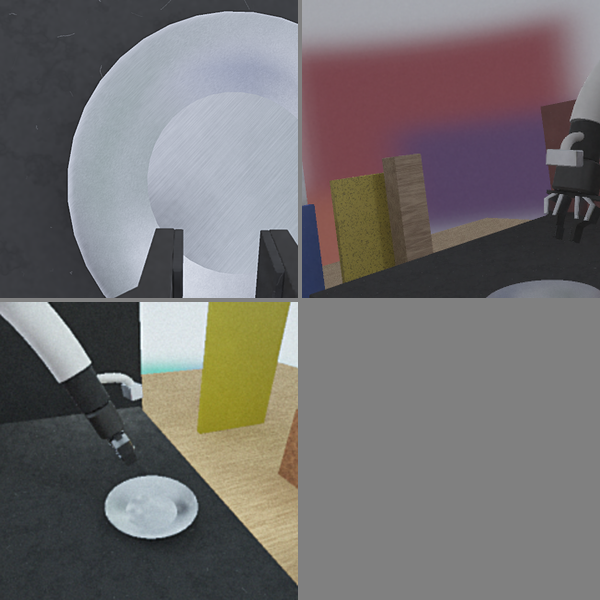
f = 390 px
Need depth of the plate at (238,158) from the camera. (Unit: centimeters)
I'd say 21.6 centimeters.
Estimate the camera's range to the surface at (188,98). (Unit: centimeters)
Maybe 21.7 centimeters.
Say the depth of the surface at (154,18). (Unit: centimeters)
Somewhere near 22.8 centimeters.
